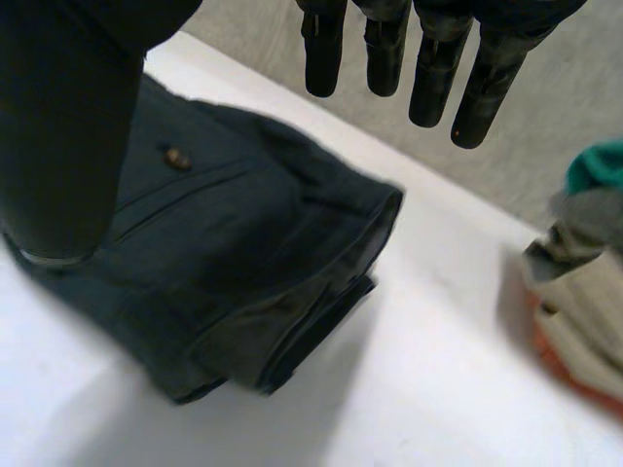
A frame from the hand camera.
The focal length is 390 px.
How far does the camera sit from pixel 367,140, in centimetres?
68.0
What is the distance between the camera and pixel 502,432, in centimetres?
23.6
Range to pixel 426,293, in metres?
0.331
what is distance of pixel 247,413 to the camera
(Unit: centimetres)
17.7
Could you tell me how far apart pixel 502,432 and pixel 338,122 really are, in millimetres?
564
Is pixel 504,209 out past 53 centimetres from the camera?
Yes
